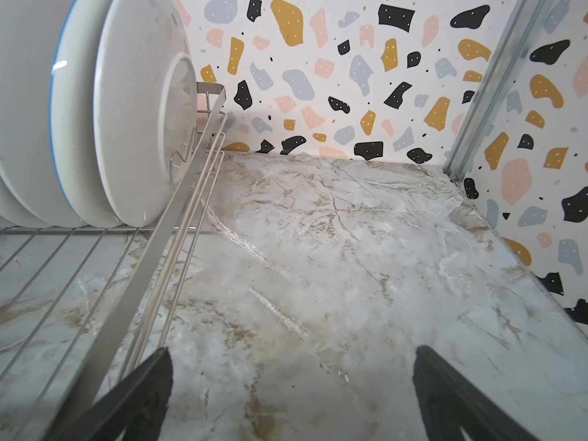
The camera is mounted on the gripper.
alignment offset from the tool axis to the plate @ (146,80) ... left: 10.8 cm, then up: 9.2 cm
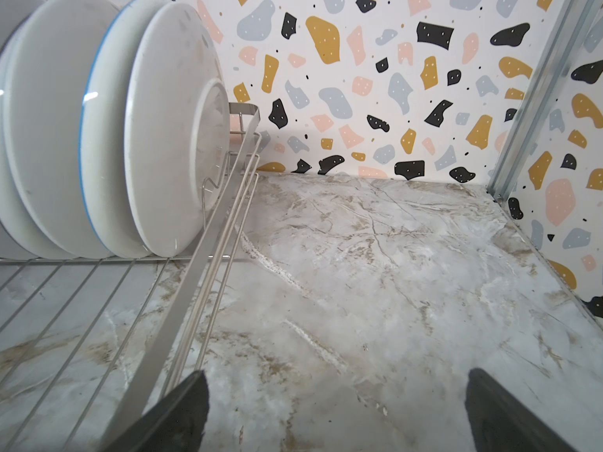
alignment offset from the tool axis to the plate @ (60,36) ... left: 17.1 cm, then up: 11.7 cm
